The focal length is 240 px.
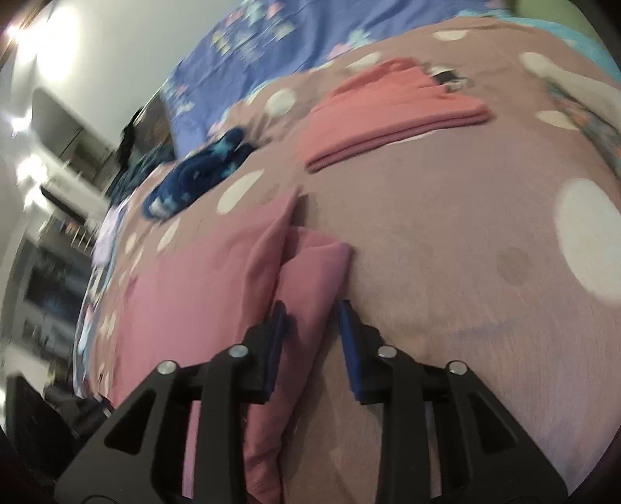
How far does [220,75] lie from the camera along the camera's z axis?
0.77 meters

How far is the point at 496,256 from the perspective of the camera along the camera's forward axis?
0.08 m

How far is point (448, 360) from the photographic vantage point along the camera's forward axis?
77 mm

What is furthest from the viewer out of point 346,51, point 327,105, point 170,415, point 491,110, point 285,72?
point 285,72

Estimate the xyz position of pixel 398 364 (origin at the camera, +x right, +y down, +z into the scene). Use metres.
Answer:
(0.030, 0.040, 0.069)

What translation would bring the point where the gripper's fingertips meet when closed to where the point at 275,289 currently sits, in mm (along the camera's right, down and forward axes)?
(-22, -10, 14)

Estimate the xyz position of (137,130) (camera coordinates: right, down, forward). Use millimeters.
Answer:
(-1069, -712, 1063)

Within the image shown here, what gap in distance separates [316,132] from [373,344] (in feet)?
0.74

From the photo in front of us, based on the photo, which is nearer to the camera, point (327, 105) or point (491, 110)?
point (491, 110)

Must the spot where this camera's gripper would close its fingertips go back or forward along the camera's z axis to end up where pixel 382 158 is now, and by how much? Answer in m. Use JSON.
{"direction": "forward", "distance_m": 0.036}

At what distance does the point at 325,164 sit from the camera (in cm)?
20.1

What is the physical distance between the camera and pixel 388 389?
0.06 metres

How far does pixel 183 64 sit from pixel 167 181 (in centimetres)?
85.4

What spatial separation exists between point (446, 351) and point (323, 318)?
0.06m

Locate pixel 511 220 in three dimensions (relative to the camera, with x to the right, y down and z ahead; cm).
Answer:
(9.8, -1.2, 8.5)

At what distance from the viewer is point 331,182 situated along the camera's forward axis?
18.1 centimetres

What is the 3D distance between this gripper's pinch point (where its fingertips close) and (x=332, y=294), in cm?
1.6

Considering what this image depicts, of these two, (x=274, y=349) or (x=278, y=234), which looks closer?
(x=274, y=349)

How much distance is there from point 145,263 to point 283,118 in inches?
15.93

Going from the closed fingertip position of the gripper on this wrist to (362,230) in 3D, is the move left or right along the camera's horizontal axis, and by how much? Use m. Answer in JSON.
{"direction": "right", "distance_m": 0.030}

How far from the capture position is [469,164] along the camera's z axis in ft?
0.39

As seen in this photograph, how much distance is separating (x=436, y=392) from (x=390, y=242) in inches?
3.20

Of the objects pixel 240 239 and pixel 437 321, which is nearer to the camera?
pixel 437 321

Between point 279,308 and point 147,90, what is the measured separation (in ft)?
5.36

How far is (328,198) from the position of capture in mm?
171

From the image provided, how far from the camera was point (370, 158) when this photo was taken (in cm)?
17.3

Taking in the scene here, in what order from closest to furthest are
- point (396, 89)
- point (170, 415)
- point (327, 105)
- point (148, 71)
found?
point (170, 415), point (396, 89), point (327, 105), point (148, 71)
